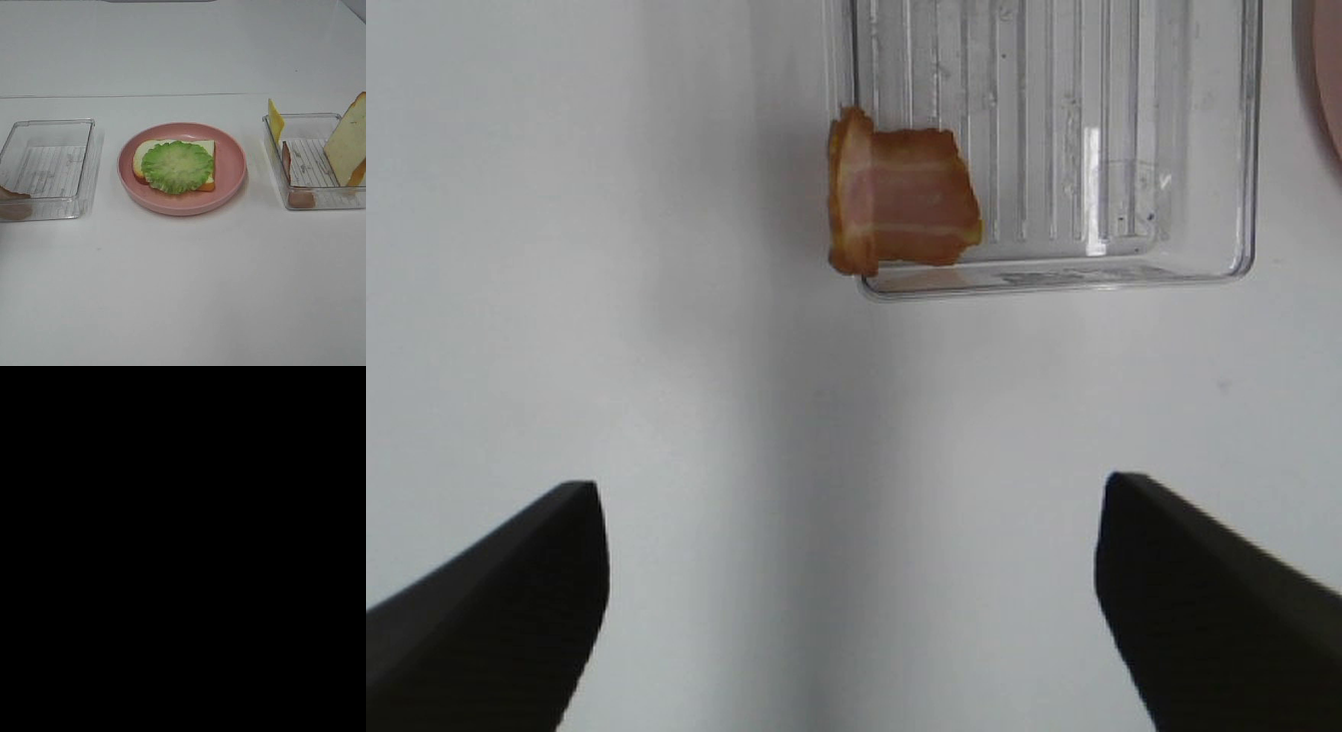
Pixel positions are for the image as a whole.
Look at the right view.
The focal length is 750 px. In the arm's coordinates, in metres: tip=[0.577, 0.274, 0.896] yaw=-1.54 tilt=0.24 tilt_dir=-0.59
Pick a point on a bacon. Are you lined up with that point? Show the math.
Bacon: pixel (900, 200)
Where the gripper would land: (780, 341)
Error right in the picture ≈ 0.044 m
Error up in the picture ≈ 0.053 m
Picture right, in the arm's axes = (cos(yaw), sin(yaw)) = (cos(-1.54), sin(-1.54)) = (0.031, -1.000)
Picture up, in the arm's axes = (-sin(yaw), cos(yaw)) = (1.000, 0.031)
Move = error right · picture right + error up · picture up = 0.044 · (0.031, -1.000) + 0.053 · (1.000, 0.031) = (0.054, -0.042) m
New position = tip + move = (0.577, 0.274) + (0.054, -0.042) = (0.631, 0.232) m
Length of the move = √(0.054² + (-0.042)²) = 0.068 m
Lined up (within 0.02 m)? 0.068 ≥ 0.02, so no
